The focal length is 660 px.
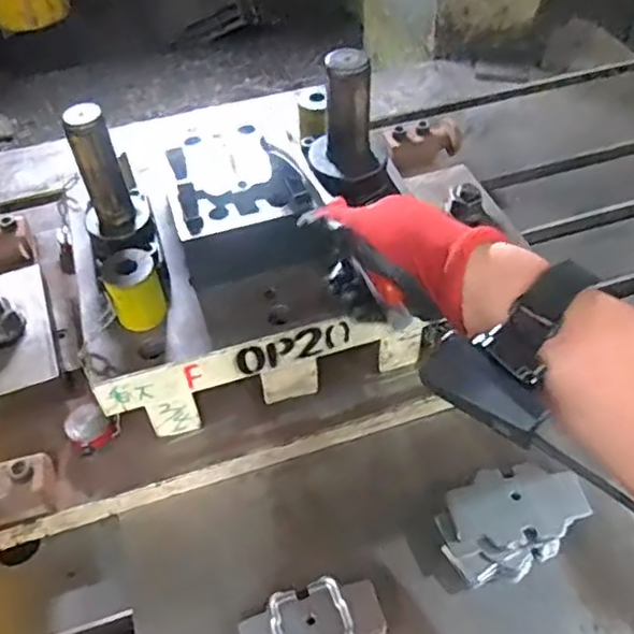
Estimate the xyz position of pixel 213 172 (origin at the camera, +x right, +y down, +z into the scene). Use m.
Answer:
(-0.089, -0.125, 0.567)

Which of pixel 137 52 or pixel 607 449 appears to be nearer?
pixel 607 449

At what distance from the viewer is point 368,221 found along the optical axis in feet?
1.379

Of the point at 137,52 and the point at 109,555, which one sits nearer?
the point at 109,555

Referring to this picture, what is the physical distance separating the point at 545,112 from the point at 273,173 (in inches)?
24.43

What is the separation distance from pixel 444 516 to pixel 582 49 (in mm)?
894

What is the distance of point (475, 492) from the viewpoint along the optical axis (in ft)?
1.748

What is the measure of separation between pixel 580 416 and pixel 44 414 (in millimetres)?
458

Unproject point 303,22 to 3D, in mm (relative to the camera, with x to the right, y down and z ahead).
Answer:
(-35, -761, 1696)

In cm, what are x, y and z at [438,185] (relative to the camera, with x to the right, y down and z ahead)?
(13.9, -15.0, 75.0)

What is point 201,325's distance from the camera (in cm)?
54.1

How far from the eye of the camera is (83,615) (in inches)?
20.52

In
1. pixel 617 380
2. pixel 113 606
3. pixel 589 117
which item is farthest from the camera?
pixel 589 117

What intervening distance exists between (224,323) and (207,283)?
0.122 feet

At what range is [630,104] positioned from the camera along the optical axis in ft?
3.337

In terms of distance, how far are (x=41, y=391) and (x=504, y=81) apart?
32.33 inches

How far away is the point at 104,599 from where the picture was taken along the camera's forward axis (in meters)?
0.528

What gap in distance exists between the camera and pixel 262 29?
69.24 inches

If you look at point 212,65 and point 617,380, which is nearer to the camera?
point 617,380

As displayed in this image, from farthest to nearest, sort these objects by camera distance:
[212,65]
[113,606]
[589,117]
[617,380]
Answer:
[212,65]
[589,117]
[113,606]
[617,380]

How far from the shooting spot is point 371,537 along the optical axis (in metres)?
0.552

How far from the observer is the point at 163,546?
1.816 ft

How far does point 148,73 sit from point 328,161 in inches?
50.07
